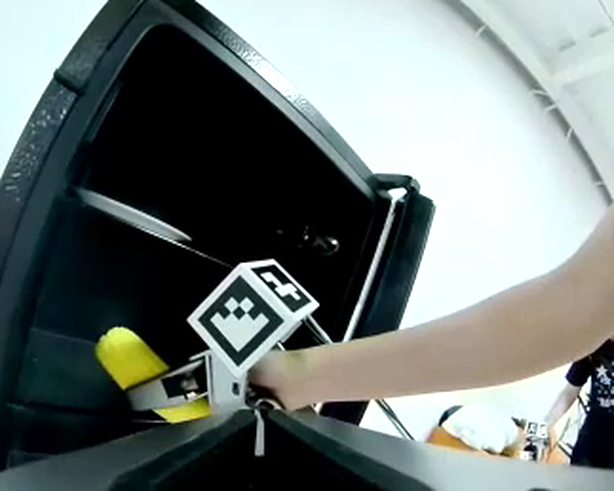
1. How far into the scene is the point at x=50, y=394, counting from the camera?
Roughly 34.2 cm.
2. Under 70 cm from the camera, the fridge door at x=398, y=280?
Yes.
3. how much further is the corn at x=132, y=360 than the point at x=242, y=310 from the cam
Roughly 3.3 cm.
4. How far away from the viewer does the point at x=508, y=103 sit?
Roughly 153.5 cm.
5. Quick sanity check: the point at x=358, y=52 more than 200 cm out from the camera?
No.
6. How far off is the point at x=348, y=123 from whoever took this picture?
Roughly 105.7 cm.
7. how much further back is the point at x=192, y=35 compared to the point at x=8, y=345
Roughly 6.5 cm.
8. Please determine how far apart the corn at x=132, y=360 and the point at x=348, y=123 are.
Roughly 105.5 cm.
